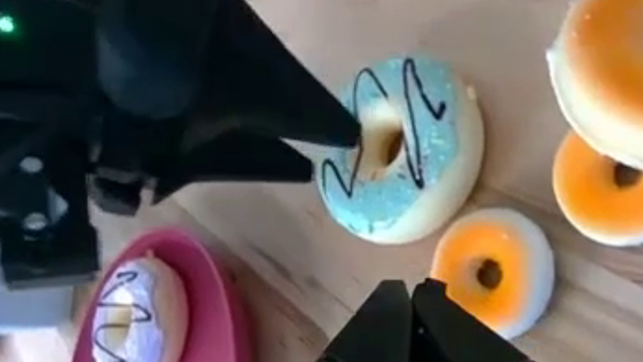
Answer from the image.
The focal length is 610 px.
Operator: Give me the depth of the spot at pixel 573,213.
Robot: 202 mm.
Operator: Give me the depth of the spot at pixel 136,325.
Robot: 365 mm.
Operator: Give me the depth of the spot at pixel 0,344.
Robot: 626 mm.
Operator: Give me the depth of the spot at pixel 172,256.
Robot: 393 mm.
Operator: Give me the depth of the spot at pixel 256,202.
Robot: 365 mm.
